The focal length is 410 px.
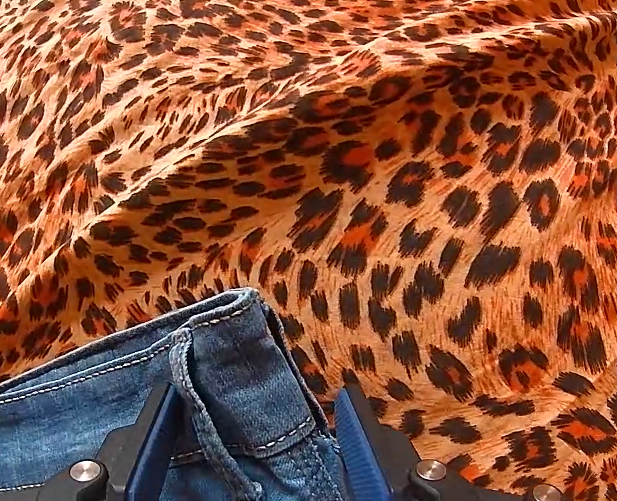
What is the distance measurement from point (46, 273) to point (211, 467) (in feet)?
0.315

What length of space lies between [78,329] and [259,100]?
11.4cm

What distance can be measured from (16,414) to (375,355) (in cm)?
14.0

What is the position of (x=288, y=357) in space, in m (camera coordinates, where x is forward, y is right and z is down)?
(0.126, -0.006, 0.034)

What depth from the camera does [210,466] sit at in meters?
0.115

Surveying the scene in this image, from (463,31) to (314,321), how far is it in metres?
0.132

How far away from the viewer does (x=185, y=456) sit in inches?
4.59

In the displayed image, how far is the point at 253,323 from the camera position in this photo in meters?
0.122

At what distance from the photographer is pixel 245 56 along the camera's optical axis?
0.495 feet

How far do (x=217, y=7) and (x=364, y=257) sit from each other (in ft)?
0.430

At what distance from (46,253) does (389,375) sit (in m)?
0.139

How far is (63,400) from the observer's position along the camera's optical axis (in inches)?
4.84

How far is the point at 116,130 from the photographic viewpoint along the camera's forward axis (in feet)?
0.484

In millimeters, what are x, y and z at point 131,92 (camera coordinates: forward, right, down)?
(151, -72, -68)

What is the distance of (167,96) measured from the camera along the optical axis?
14.8cm

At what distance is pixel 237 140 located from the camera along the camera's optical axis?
0.442ft

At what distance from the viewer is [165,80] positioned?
150 millimetres

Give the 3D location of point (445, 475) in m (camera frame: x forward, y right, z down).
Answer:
(0.073, 0.030, 0.046)
